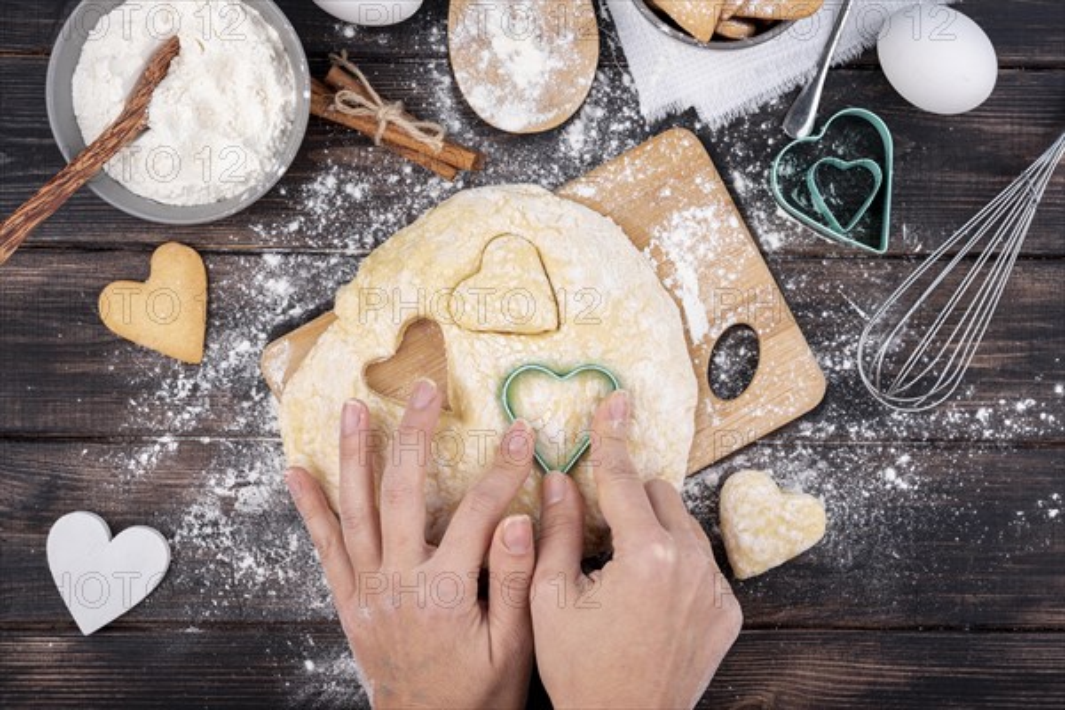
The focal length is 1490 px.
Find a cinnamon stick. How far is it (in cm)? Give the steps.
Location: (403, 137)
Edge pixels: (325, 77), (480, 169)
Apparent size = sqrt((480 - 325)^2 + (169 - 77)^2) = 180 px
Actual size ≈ 8.5 cm
Depth = focal length * actual size / apparent size = 1490 * 8.5 / 180 = 70.4 cm
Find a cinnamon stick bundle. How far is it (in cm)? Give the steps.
Location: (389, 132)
Edge pixels: (311, 84), (480, 169)
Apparent size = sqrt((480 - 311)^2 + (169 - 84)^2) = 189 px
Actual size ≈ 8.9 cm
Depth = focal length * actual size / apparent size = 1490 * 8.9 / 189 = 70.2 cm
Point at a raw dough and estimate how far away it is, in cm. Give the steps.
Location: (480, 361)
Edge pixels: (291, 378), (682, 329)
Apparent size = sqrt((682 - 291)^2 + (378 - 329)^2) = 394 px
Actual size ≈ 17.9 cm
Depth = focal length * actual size / apparent size = 1490 * 17.9 / 394 = 67.7 cm
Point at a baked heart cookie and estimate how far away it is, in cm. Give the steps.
Location: (162, 306)
Edge pixels: (132, 341), (201, 260)
Apparent size = sqrt((201 - 132)^2 + (341 - 260)^2) = 106 px
Actual size ≈ 5.1 cm
Depth = focal length * actual size / apparent size = 1490 * 5.1 / 106 = 71.7 cm
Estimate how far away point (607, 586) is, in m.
0.648
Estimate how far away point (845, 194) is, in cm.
71.8
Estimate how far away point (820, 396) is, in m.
0.714
